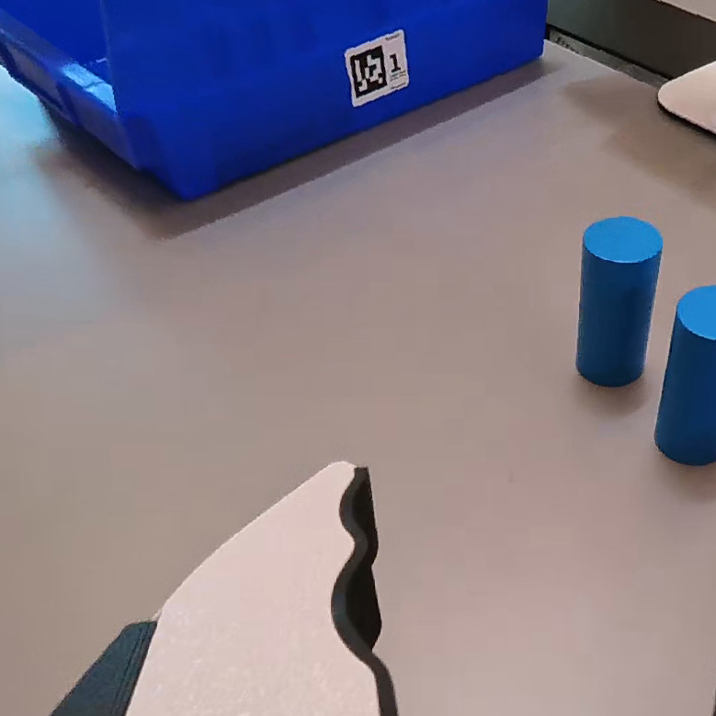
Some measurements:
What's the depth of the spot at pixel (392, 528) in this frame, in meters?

0.263 m

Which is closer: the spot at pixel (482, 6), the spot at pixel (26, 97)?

The spot at pixel (482, 6)

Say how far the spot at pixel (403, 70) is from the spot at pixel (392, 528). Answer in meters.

0.308 m

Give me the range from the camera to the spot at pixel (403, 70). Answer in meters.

0.477 m

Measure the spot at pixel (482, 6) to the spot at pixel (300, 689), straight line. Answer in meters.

0.478 m

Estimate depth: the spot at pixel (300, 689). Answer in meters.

0.079 m

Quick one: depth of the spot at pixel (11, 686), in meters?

0.245 m

